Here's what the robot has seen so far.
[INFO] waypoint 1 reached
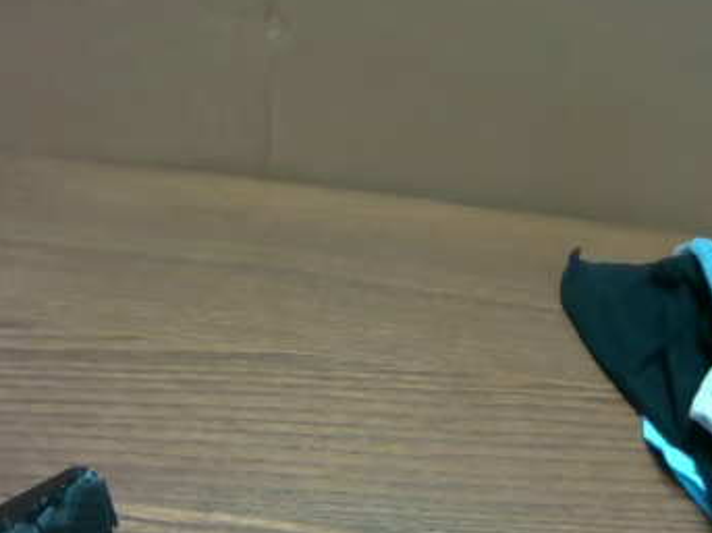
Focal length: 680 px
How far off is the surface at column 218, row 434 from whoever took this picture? Maybe 34.4 cm.
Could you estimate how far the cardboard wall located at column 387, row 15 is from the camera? The depth is 54.9 cm.
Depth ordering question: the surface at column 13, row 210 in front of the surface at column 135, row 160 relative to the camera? Yes.
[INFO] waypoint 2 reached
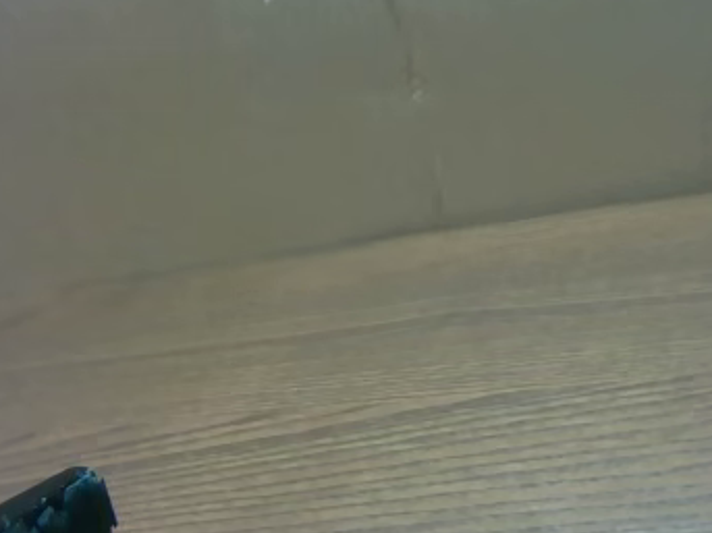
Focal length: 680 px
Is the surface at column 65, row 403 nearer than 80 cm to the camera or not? Yes.
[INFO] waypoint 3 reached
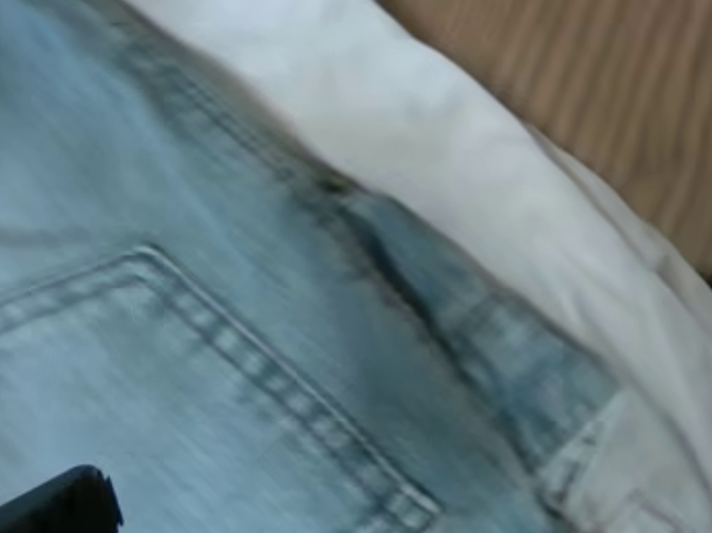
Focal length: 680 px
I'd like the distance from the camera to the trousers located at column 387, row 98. 21.1 cm.
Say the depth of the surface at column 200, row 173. 20.6 cm or so.
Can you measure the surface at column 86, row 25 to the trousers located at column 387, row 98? About 9.7 cm.
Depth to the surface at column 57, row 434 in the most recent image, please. Depth: 20.5 cm.
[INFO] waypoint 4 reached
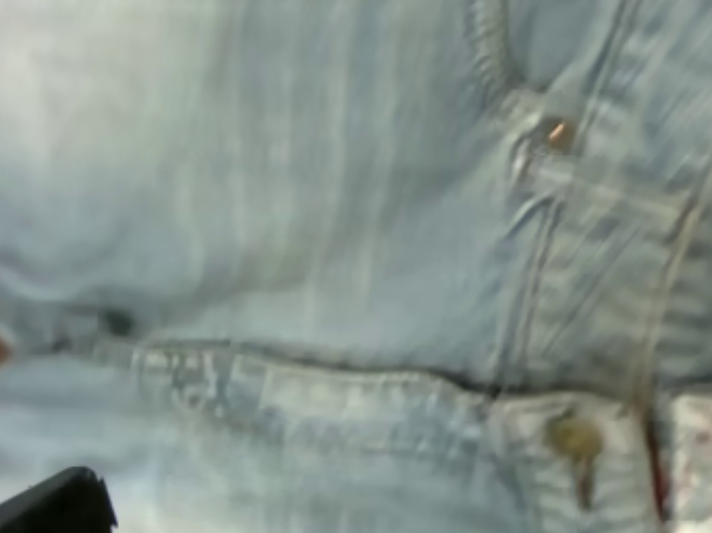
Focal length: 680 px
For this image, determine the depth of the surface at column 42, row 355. It's 35.4 cm away.
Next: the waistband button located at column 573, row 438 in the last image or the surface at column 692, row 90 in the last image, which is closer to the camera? the surface at column 692, row 90 in the last image
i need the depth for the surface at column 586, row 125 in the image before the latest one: 21.1 cm or so.
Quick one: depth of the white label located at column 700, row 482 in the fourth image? Looks like 19.4 cm.
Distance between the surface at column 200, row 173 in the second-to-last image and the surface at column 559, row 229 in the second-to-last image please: The distance is about 10.9 cm.
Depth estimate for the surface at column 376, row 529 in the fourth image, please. Looks like 26.2 cm.
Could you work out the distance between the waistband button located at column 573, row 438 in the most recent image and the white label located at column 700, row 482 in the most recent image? Close to 4.0 cm.
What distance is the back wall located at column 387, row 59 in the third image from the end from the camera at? I'd say 57.3 cm.
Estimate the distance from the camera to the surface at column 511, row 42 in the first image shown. 55.3 cm.
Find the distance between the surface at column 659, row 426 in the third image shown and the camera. The surface at column 659, row 426 in the third image shown sits about 18.7 cm away.
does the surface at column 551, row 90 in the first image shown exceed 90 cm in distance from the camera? No.
